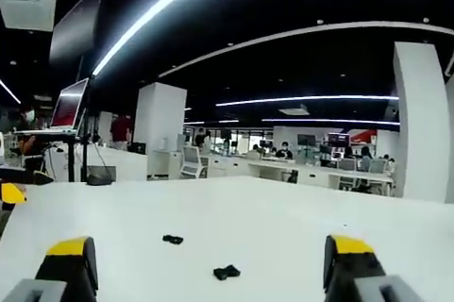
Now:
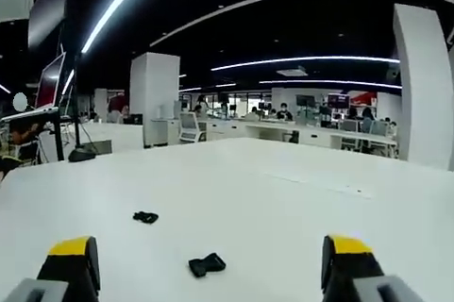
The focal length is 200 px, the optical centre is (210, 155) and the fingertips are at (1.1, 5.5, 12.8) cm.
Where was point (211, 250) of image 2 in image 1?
[229, 262]
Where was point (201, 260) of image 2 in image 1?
[223, 269]
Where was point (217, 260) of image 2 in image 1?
[233, 269]
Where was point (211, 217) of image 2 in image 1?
[224, 242]
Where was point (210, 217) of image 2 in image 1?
[224, 242]
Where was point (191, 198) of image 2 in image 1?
[205, 227]
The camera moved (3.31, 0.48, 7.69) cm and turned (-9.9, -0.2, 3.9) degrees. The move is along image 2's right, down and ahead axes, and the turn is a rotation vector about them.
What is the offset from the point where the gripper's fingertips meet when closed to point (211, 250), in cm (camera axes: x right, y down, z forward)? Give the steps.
Same point in image 1: (229, 262)
Lens distortion: too large to triangulate
Depth: about 19.3 cm
Right of the camera: about 0.1 cm
Down from the camera: about 10.0 cm
From the fingertips = (right, down, depth) - fingertips = (0.1, 10.0, 19.3) - (1.1, 5.5, 12.8) = (-1.0, 4.5, 6.5) cm
Between the fingers? no
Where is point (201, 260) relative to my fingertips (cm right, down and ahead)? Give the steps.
Same point in image 1: (223, 269)
Lens distortion: too large to triangulate
Depth: about 16.7 cm
Right of the camera: about -0.9 cm
Down from the camera: about 9.8 cm
From the fingertips = (right, down, depth) - fingertips = (-0.9, 9.8, 16.7) - (1.1, 5.5, 12.8) = (-2.0, 4.3, 3.9) cm
Between the fingers? no
